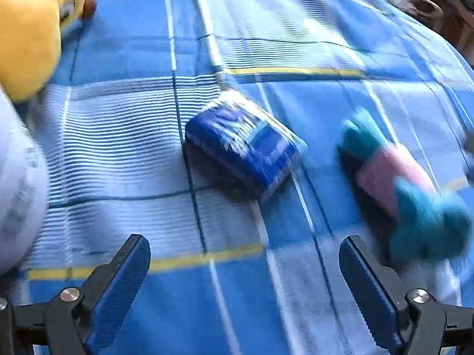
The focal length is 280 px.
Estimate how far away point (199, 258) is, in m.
0.162
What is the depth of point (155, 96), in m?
0.207
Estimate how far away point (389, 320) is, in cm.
6.3
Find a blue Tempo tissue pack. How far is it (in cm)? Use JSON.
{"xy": [245, 140], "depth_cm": 18.0}
